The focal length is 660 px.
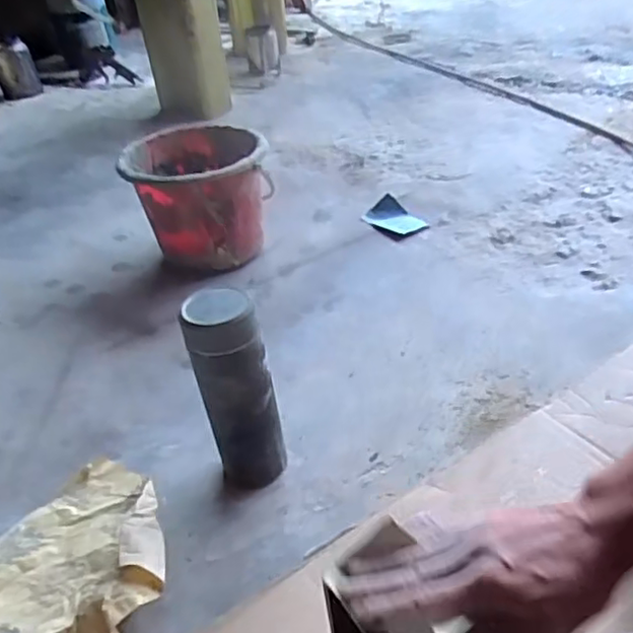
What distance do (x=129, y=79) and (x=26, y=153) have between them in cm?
46.2

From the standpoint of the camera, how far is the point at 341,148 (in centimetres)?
140.6

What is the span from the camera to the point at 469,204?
1.15 metres

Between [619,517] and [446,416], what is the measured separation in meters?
0.37

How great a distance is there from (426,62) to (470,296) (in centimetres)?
111.6

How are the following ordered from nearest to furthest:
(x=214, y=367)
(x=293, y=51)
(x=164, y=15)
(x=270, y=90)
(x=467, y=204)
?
(x=214, y=367)
(x=467, y=204)
(x=164, y=15)
(x=270, y=90)
(x=293, y=51)

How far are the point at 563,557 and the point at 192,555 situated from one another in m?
0.38

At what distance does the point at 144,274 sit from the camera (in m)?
1.08

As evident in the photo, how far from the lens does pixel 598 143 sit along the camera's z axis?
1282 mm

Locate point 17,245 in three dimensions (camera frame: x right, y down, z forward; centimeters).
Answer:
(-50.4, -11.6, 118.4)

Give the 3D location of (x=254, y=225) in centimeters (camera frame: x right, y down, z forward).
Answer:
(-9.3, -13.7, 103.9)

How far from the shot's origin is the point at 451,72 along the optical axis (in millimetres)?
1764

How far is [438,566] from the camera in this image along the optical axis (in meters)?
0.41

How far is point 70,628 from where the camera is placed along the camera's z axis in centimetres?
56.5

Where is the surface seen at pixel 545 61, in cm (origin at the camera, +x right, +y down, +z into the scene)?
(61.9, -68.5, 179.6)

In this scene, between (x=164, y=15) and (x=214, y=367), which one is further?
(x=164, y=15)

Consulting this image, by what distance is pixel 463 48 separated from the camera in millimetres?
1965

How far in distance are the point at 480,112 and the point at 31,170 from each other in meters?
0.96

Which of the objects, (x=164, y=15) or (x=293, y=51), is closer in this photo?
(x=164, y=15)

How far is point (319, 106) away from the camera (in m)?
1.60

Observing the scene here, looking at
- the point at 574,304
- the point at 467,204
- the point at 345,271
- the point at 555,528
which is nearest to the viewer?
the point at 555,528

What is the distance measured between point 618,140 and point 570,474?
892 millimetres

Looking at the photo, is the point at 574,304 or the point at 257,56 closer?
the point at 574,304
